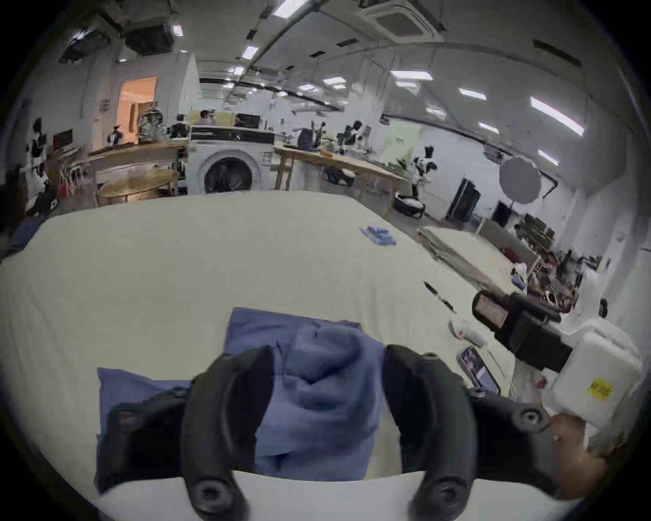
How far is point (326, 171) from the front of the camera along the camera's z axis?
13.932ft

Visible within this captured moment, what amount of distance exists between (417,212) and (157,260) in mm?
4283

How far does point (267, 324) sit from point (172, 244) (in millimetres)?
351

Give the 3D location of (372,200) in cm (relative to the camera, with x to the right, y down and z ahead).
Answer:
(98.9, -129.7, 392.9)

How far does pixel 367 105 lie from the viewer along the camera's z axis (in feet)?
16.736

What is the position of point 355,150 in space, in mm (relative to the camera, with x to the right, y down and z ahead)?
(673, -2471, 3857)

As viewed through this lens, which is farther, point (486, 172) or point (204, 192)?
point (486, 172)

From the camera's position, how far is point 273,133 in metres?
1.140

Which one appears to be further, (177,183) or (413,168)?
(413,168)

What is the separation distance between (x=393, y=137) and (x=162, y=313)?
591.6 centimetres

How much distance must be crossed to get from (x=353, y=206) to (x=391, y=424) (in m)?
0.987

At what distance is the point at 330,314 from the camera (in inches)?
15.12

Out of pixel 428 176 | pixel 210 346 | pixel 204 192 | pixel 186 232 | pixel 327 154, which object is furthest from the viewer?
pixel 428 176

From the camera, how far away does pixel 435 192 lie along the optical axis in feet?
14.061

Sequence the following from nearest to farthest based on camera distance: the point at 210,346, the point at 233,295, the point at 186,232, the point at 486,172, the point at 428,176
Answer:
the point at 210,346 < the point at 233,295 < the point at 186,232 < the point at 428,176 < the point at 486,172

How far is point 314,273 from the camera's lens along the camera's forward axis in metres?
0.475

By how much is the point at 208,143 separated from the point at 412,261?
4.350 feet

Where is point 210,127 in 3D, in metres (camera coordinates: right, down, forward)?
(-0.723, -0.840, 0.878)

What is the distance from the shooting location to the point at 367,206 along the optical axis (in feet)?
11.136

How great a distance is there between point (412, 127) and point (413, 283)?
5.270m

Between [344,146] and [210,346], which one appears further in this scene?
[344,146]

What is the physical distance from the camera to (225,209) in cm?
62.1

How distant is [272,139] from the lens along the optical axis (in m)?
1.151
